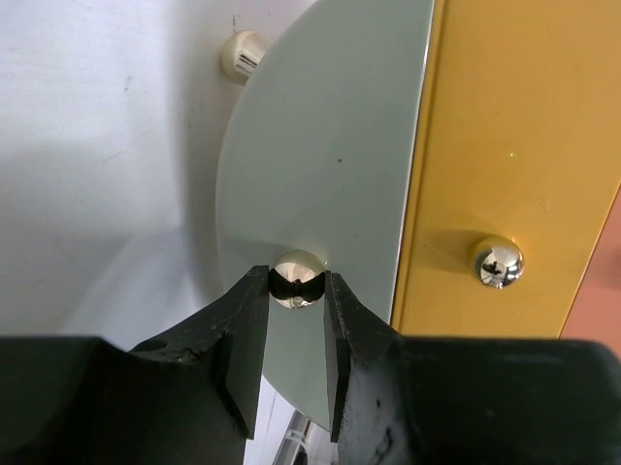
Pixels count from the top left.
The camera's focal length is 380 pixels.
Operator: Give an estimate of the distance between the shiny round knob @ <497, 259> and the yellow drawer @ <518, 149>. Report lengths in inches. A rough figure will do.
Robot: Roughly 2 inches.
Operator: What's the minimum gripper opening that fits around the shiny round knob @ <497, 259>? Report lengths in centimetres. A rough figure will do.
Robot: Best guess: 2 centimetres.
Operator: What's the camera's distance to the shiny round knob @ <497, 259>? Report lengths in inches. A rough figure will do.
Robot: Estimated at 6 inches.
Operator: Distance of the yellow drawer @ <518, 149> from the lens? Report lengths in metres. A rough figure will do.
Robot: Maybe 0.15 metres.
